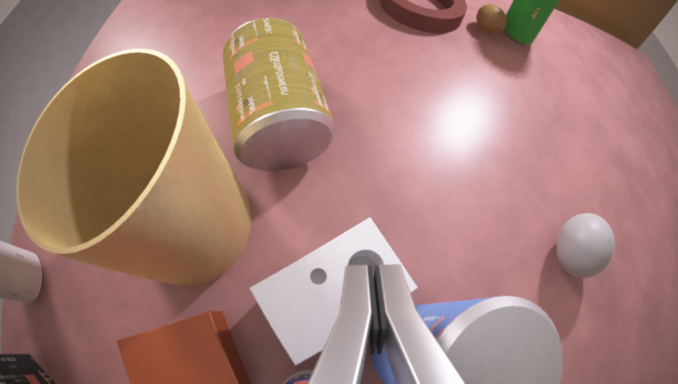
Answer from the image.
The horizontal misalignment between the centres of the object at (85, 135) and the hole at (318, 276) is 11.4 centimeters.
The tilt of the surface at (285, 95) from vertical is 80 degrees.
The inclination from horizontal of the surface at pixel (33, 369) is 90 degrees.
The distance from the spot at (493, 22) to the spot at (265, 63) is 29.5 centimeters.
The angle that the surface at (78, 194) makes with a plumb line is 1 degree.
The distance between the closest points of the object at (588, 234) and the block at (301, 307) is 14.4 centimeters.
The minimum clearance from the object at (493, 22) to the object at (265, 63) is 23.6 centimeters.
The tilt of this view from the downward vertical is 22 degrees.
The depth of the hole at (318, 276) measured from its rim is 0.7 centimeters.
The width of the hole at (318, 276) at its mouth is 0.9 centimeters.
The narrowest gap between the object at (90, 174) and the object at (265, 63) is 0.7 centimeters.
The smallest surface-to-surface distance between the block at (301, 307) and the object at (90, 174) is 3.2 centimeters.
